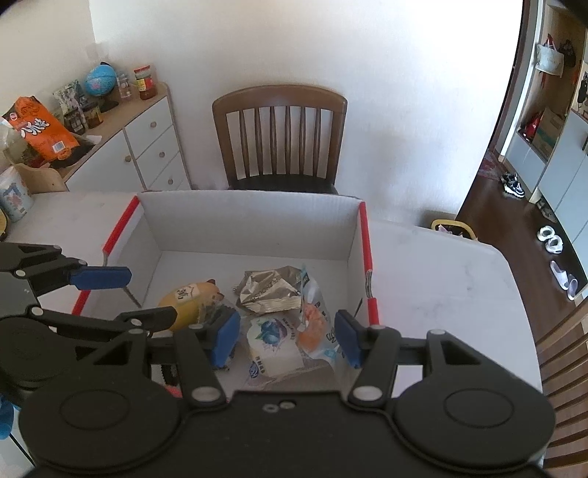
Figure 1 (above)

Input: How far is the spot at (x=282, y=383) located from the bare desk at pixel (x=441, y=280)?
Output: approx. 25.8 cm
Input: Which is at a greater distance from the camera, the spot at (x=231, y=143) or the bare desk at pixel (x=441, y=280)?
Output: the spot at (x=231, y=143)
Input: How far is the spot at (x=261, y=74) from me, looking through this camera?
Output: approx. 80.0 cm
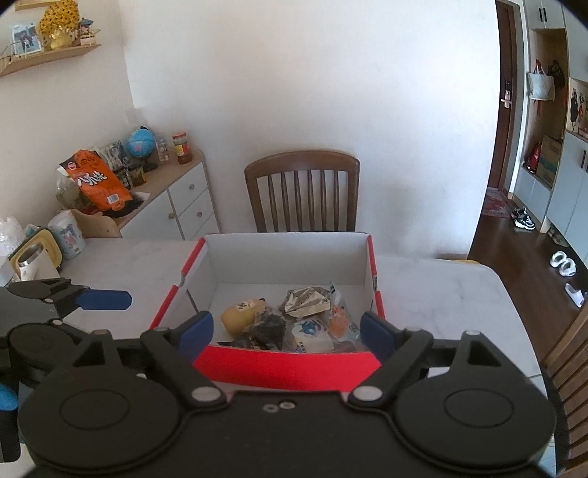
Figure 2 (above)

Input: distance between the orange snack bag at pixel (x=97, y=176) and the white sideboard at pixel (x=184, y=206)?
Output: approx. 43.7 cm
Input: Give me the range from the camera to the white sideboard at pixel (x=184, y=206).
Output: approx. 103.8 cm
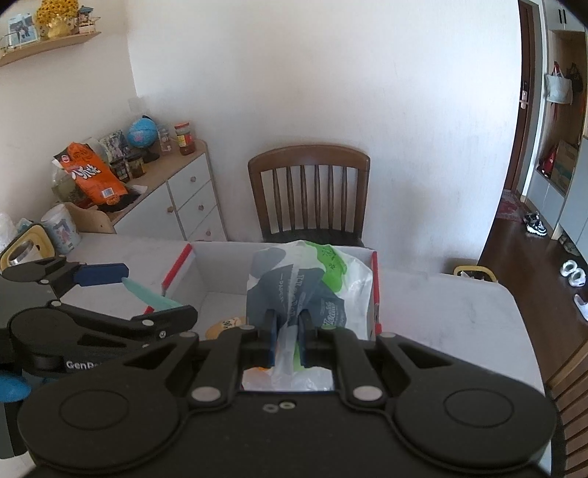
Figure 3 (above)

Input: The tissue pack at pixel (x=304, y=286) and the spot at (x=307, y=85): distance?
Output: approx. 92.3 cm
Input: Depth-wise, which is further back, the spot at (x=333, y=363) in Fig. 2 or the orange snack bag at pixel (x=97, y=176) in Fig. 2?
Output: the orange snack bag at pixel (x=97, y=176) in Fig. 2
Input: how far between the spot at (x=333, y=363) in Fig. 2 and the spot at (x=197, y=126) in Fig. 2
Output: approx. 112.9 cm
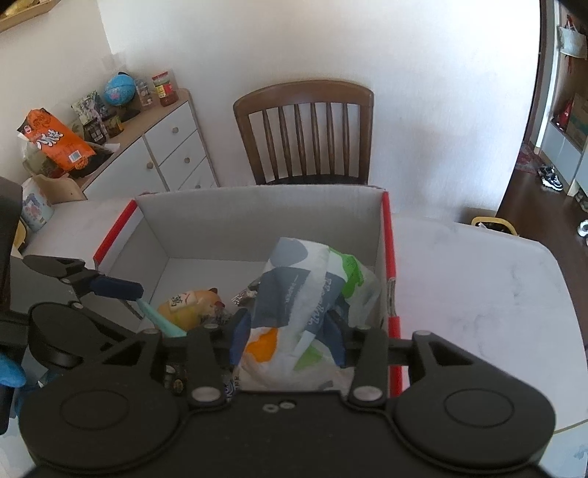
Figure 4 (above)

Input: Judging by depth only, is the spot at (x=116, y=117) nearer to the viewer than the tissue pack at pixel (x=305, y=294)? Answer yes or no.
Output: no
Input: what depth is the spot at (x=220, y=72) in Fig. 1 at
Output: approx. 80.8 cm
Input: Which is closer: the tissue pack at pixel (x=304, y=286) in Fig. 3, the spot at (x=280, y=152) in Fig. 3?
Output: the tissue pack at pixel (x=304, y=286) in Fig. 3
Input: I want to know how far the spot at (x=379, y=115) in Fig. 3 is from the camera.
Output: approx. 84.7 cm
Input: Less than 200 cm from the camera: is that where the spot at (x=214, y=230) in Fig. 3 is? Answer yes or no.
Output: yes
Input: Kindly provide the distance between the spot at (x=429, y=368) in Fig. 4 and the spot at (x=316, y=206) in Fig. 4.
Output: approx. 19.8 cm
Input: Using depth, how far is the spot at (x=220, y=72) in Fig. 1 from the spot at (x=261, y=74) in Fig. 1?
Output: approx. 15.2 cm
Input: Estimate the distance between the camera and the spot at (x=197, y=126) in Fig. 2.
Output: approx. 106.3 cm
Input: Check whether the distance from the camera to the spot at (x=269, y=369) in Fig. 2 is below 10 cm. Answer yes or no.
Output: no
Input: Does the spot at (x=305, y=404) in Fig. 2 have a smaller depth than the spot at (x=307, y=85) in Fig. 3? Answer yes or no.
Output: yes
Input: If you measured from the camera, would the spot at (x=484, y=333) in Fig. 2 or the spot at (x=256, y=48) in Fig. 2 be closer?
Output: the spot at (x=484, y=333) in Fig. 2
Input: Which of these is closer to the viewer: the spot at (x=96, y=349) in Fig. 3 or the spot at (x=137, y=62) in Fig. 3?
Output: the spot at (x=96, y=349) in Fig. 3
